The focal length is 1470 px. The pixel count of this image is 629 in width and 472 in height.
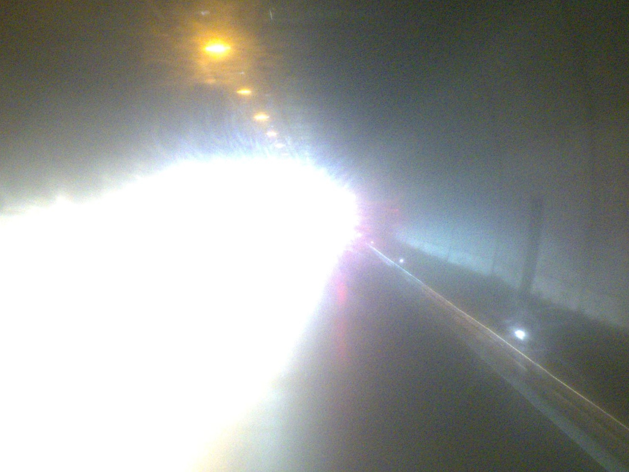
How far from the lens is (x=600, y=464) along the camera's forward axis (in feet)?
29.5

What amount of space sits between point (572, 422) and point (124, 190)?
1196 cm

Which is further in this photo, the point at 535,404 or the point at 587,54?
the point at 587,54

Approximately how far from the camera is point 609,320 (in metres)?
17.5

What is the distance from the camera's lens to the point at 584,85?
65.1 feet

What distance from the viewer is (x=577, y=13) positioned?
18.6 m

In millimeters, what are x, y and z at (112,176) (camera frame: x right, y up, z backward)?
(-2955, 862, -21527)

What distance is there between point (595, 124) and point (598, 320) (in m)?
2.88

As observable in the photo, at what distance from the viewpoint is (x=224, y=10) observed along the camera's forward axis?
24.7m

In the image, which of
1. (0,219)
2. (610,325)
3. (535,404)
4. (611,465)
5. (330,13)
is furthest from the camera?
(330,13)

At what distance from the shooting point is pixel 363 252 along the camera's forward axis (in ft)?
129

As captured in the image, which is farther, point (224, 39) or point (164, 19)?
point (224, 39)

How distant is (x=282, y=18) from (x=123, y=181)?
686 cm

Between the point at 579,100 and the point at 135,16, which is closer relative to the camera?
the point at 579,100

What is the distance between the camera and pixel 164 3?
23346 mm

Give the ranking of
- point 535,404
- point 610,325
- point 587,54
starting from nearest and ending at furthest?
point 535,404 → point 610,325 → point 587,54

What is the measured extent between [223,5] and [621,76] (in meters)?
9.34

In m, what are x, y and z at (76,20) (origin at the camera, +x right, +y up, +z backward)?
(-4.42, 3.96, -27.23)

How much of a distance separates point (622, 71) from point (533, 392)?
19.2 feet

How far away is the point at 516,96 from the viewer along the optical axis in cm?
2645

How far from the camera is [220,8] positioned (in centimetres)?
2464

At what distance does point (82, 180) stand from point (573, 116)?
23.5ft

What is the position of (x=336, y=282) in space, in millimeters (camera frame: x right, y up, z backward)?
(604, -1233, -39515)
